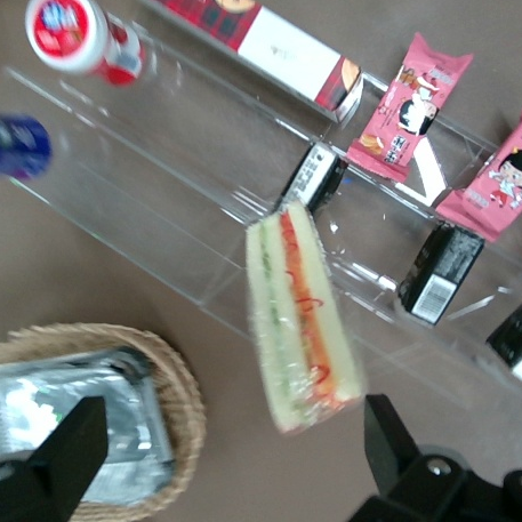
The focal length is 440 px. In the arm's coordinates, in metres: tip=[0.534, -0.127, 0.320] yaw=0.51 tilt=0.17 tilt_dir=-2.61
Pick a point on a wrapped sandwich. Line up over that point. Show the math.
Wrapped sandwich: pixel (299, 316)
Where the gripper would land: (285, 311)
Gap right in the picture ≈ 0.009 m
Gap up in the picture ≈ -0.002 m
Picture right, in the arm's axes = (cos(yaw), sin(yaw)) = (cos(0.51), sin(0.51)) = (0.873, 0.488)
Picture up, in the arm's axes = (-sin(yaw), cos(yaw)) = (-0.488, 0.873)
Move = gap right * picture right + gap up * picture up = 0.009 * (0.873, 0.488) + (-0.002) * (-0.488, 0.873) = (0.009, 0.003) m
Target = tip + move = (0.534, -0.127) + (0.009, 0.003) = (0.543, -0.124) m
Distance to move = sqrt(0.009^2 + 0.003^2) = 0.009 m
Lined up to begin with (within 0.02 m)? 0.009 < 0.02, so yes
